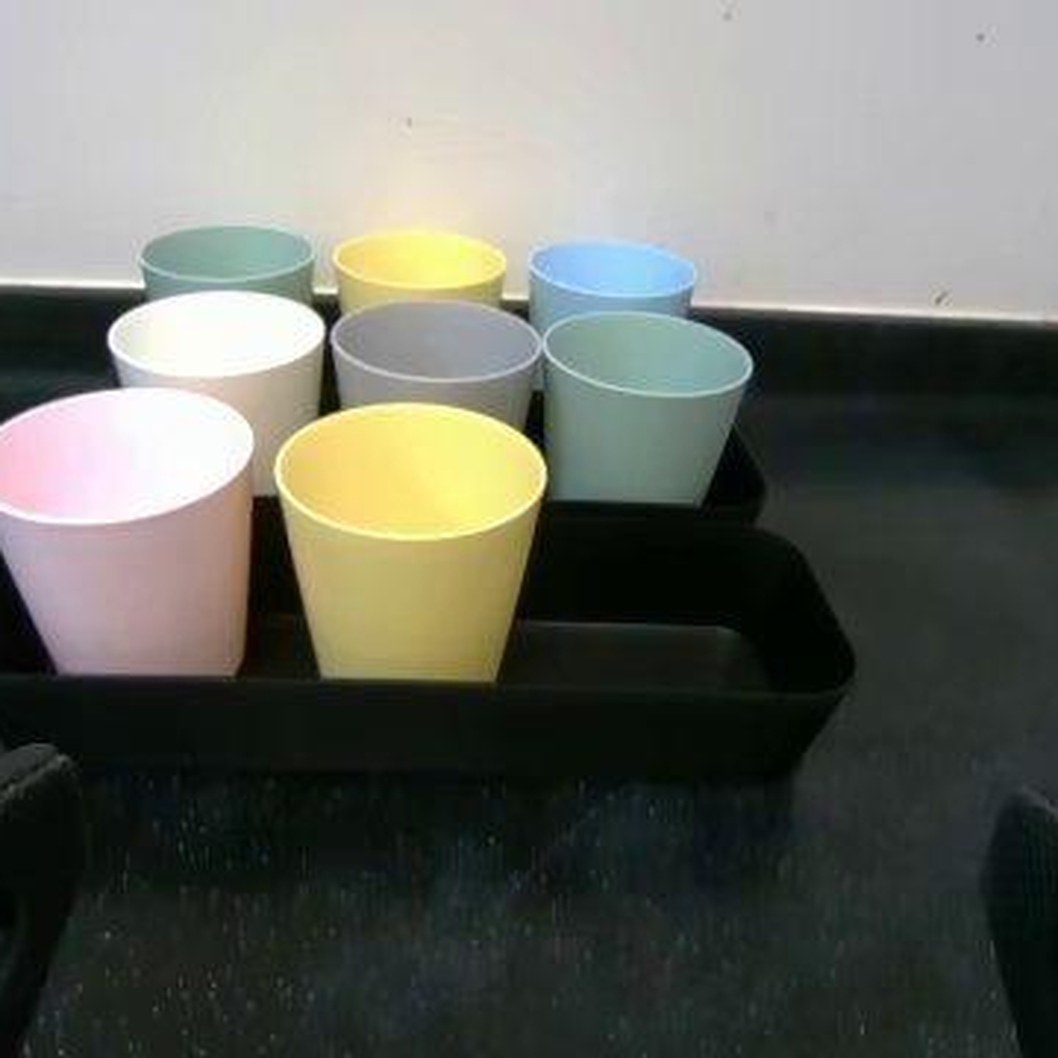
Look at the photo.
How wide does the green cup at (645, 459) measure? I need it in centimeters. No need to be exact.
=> 7
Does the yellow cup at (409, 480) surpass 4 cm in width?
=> yes
